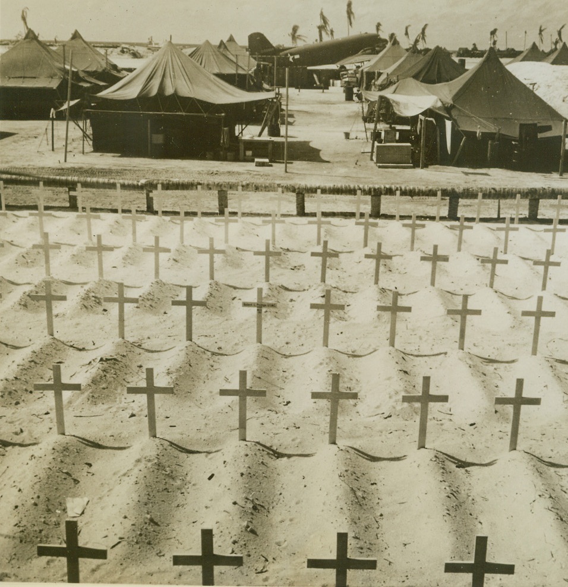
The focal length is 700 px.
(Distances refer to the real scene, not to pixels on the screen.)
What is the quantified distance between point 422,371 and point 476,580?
8.75ft

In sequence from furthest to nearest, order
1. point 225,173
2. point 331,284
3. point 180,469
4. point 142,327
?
point 225,173 → point 331,284 → point 142,327 → point 180,469

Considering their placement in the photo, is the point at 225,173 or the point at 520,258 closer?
the point at 520,258

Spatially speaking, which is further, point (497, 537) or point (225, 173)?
point (225, 173)

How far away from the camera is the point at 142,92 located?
1884 centimetres

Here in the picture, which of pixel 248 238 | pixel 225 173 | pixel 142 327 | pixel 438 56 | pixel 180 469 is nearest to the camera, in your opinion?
pixel 180 469

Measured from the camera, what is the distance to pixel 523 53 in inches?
1151

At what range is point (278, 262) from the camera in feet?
25.6

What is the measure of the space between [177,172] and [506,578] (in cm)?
1418

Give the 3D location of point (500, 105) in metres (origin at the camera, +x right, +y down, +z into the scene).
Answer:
(5.67, -4.93, 18.36)

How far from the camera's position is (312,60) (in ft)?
103

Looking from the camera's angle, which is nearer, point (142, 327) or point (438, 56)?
point (142, 327)

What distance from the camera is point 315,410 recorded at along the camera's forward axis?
471 centimetres

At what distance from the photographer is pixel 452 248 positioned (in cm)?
838

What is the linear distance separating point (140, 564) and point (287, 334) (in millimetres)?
2938

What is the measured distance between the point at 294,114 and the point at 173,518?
25.3 metres

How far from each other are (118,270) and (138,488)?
13.0ft

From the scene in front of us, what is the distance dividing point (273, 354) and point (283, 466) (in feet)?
5.21

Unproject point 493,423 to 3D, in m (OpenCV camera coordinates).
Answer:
(1.36, 0.84, 4.56)

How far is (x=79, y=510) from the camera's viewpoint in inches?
140

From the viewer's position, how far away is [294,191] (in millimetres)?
10172

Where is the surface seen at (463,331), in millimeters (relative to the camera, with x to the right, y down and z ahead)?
(1407, 295, 5484)

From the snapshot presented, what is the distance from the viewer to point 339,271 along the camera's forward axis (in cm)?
761
